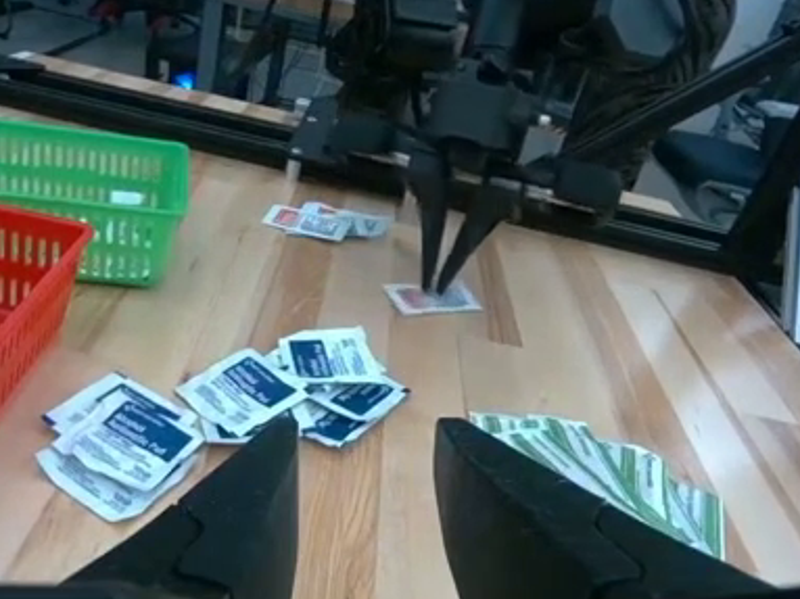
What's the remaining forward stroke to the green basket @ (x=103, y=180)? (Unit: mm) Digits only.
373

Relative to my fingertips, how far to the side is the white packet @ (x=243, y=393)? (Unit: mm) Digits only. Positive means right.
-44

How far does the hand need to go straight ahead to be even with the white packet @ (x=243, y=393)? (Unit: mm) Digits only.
208

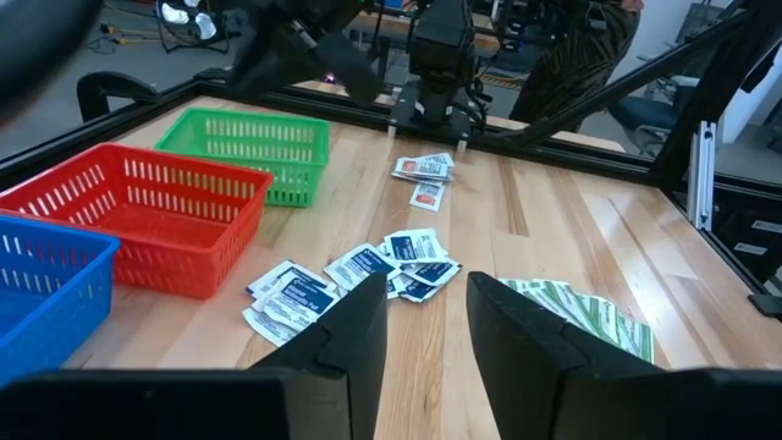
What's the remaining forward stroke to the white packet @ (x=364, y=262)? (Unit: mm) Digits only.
213

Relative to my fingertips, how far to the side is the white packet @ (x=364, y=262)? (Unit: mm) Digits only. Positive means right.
-36

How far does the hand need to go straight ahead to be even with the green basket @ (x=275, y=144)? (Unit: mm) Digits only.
367

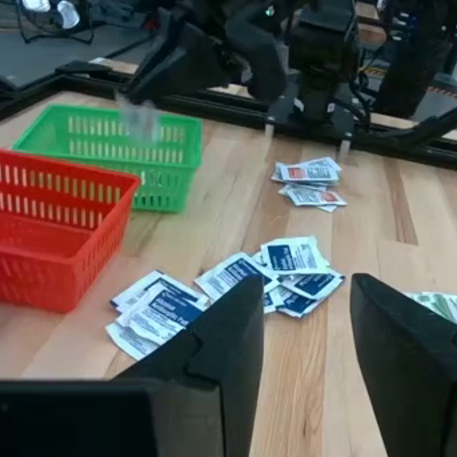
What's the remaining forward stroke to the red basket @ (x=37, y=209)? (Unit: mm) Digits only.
242

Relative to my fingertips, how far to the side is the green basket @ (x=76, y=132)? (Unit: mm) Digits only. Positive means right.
-213

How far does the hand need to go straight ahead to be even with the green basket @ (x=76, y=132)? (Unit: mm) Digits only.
353

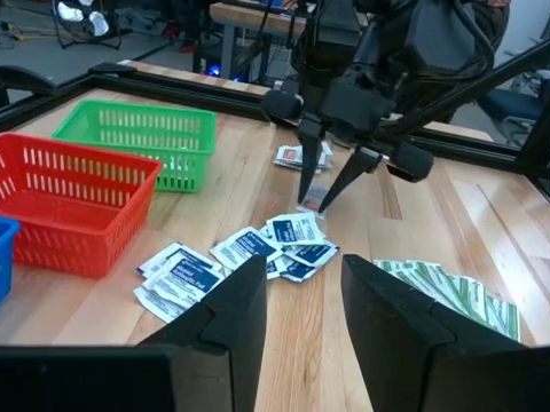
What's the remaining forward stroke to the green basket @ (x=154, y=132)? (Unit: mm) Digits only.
365

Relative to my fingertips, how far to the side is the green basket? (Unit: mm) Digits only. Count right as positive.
-158

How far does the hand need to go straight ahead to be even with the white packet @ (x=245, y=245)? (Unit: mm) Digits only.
211

